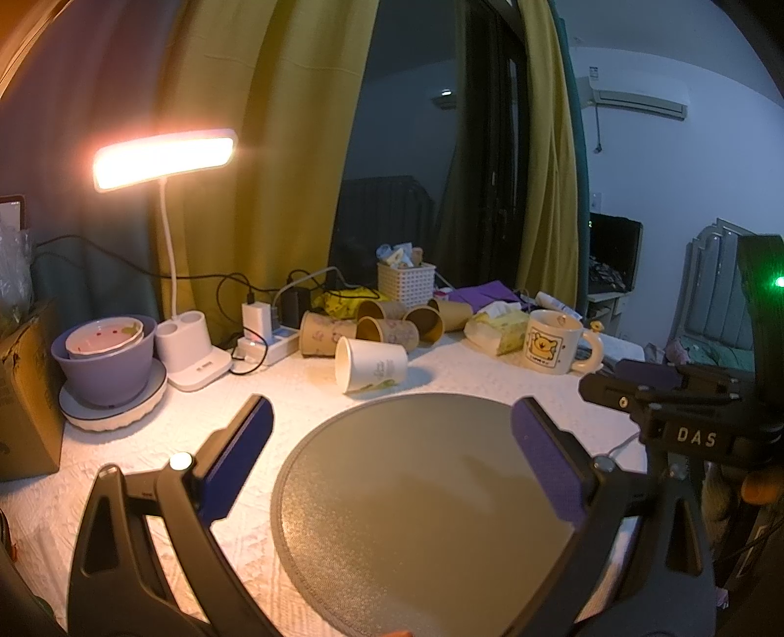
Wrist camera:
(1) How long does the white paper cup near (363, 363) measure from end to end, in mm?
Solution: 96 millimetres
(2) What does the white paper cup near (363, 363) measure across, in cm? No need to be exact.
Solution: 6 centimetres
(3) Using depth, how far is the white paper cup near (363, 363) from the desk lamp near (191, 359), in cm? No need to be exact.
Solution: 26 centimetres
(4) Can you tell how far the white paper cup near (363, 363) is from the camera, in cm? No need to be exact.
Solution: 36 centimetres
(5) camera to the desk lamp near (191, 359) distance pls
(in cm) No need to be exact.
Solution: 36 centimetres
